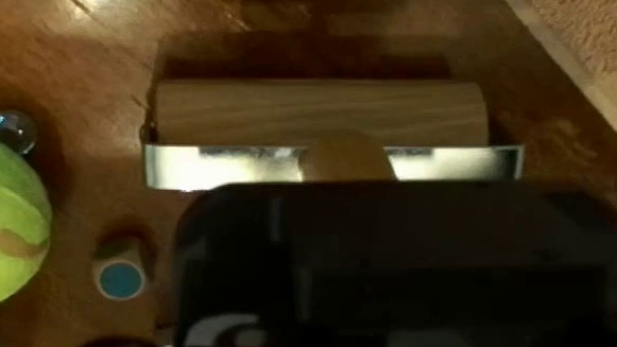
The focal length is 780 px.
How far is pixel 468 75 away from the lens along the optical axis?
11.97 inches

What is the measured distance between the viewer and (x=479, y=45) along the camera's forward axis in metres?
0.300

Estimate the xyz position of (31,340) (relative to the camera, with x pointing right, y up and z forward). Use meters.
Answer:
(-0.119, -0.072, 0.327)

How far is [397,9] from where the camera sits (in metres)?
0.291

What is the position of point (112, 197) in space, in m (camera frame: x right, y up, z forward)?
(-0.078, -0.010, 0.308)

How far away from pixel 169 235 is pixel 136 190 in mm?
23

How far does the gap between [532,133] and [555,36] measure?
3.9cm

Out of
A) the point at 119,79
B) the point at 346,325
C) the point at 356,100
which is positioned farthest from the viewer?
the point at 119,79

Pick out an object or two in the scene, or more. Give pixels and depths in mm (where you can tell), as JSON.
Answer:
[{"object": "glass marble", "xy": [12, 131]}, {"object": "wooden roller", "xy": [319, 113], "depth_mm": 265}, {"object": "small wooden block", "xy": [121, 271], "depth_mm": 298}, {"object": "metal bracket", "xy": [217, 170]}]

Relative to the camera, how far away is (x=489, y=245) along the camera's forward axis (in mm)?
146

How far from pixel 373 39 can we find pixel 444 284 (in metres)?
0.172

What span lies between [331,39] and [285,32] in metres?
0.018

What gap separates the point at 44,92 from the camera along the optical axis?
28.8 cm

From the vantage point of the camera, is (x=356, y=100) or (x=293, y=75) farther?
(x=293, y=75)

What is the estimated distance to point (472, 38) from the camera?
298mm

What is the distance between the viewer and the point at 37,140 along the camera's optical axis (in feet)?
0.967

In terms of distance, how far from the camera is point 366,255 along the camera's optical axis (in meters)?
0.140

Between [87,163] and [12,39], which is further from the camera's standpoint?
[87,163]
